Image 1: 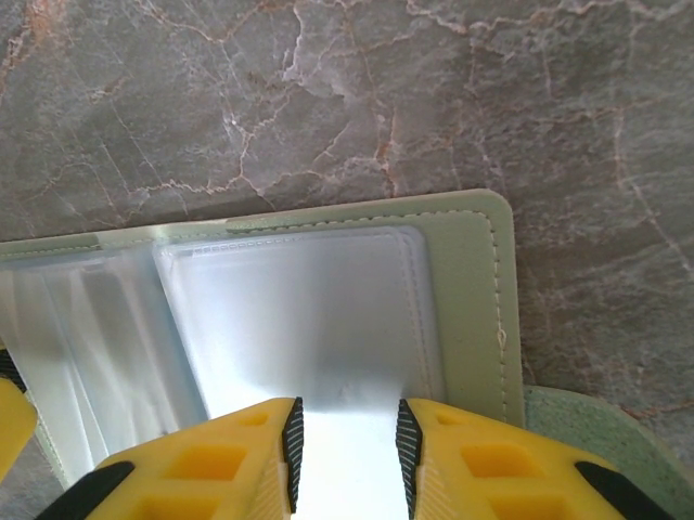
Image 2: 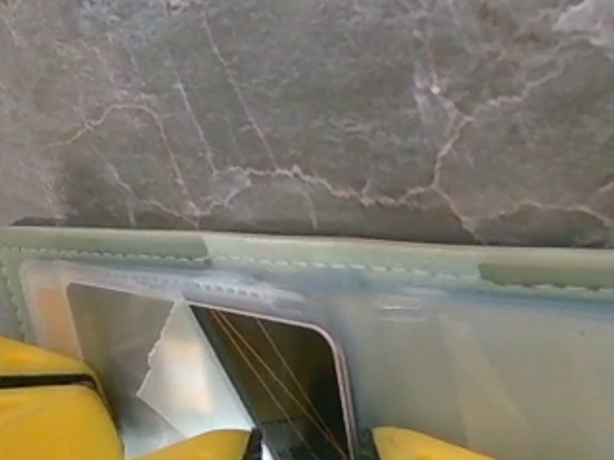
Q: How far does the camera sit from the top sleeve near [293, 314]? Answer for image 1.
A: 9.5 centimetres.
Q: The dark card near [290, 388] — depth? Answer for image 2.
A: 10.7 centimetres or so.
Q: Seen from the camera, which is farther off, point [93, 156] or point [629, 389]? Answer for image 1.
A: Point [93, 156] is the more distant one.
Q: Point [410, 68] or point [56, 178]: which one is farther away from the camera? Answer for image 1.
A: Point [56, 178], by depth.
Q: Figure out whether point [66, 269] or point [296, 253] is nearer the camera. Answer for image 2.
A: Pretty sure it's point [296, 253].
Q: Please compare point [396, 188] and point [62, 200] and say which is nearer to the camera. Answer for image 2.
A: Point [396, 188] is closer to the camera.
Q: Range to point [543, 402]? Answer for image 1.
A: Approximately 8.5 centimetres.
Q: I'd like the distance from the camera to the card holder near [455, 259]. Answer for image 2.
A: That's 8.6 centimetres.
